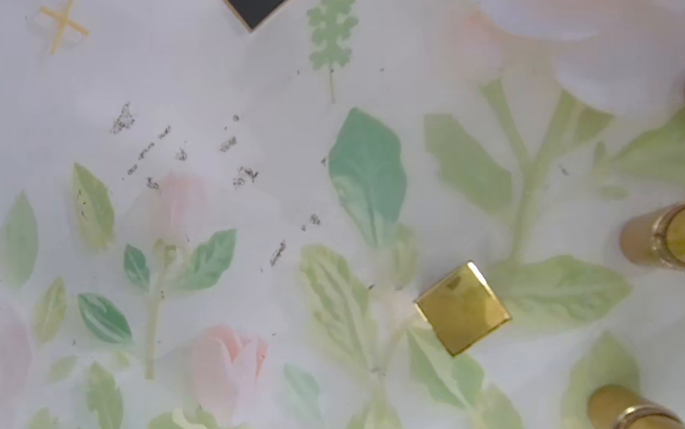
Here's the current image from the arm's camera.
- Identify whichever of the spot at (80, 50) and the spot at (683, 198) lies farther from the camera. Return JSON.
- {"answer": "spot at (80, 50)"}
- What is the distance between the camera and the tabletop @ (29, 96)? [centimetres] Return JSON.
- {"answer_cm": 26.0}
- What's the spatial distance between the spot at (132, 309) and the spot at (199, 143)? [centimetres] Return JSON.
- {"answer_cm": 8.3}
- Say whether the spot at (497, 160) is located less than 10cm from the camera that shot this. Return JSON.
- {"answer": false}
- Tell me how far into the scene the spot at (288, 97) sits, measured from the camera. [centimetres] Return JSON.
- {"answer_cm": 23.3}
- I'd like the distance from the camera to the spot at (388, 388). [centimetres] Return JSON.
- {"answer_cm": 21.5}
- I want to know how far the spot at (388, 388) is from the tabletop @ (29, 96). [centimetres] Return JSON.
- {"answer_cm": 22.9}
